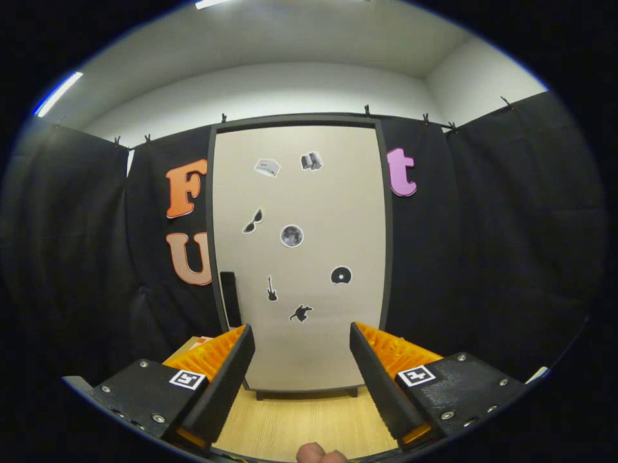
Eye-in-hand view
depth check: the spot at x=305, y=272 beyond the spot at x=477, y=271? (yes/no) No
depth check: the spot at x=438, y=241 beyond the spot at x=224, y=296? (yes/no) Yes
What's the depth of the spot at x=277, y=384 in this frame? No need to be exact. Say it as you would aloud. Three hundred ninety-nine millimetres
